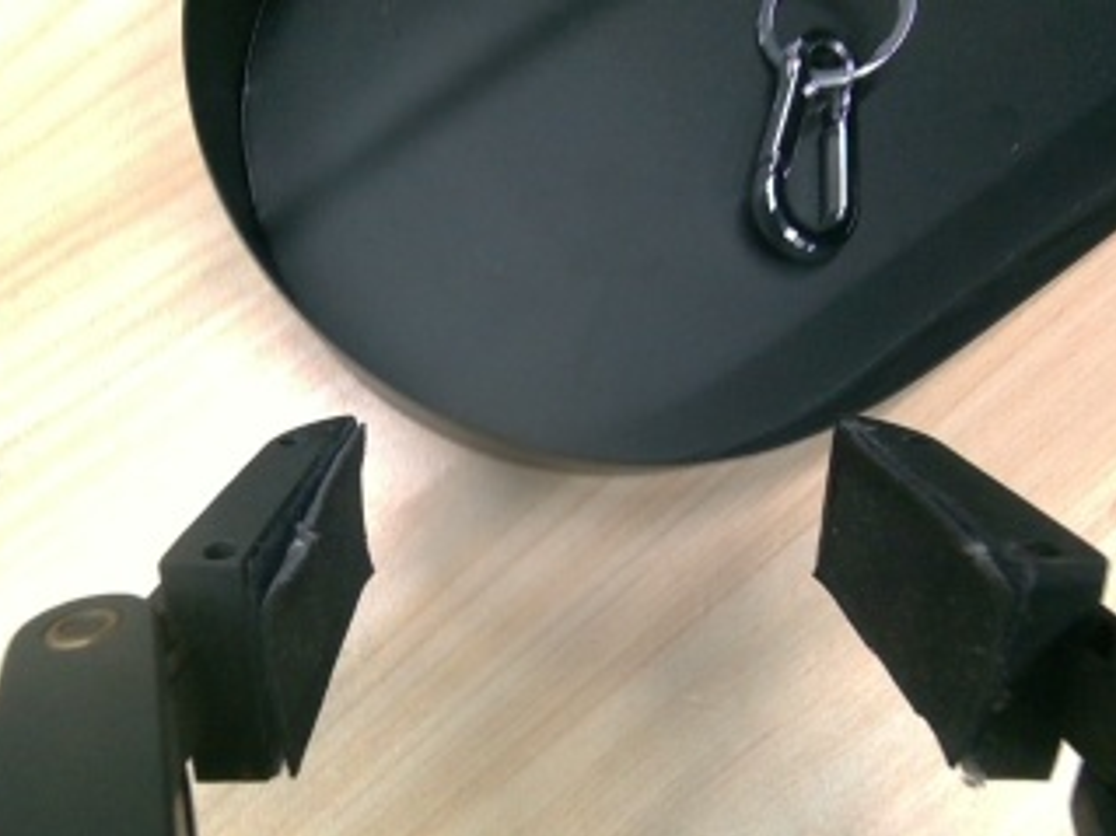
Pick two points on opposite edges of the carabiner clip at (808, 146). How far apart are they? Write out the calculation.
True size: about 2.1 cm
Edges: (760, 146), (855, 146)
Size in the image = 855 - 760 = 95 px
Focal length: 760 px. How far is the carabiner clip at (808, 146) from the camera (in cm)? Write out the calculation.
Distance = focal length * true size / size in the image = 760 * 2.1 / 95 = 16.8 cm
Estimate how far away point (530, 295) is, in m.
0.155
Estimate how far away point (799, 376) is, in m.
0.157
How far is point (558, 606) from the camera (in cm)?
14.7
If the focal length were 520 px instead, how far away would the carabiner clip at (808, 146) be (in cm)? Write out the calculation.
Distance = focal length * true size / size in the image = 520 * 2.1 / 95 = 11.5 cm
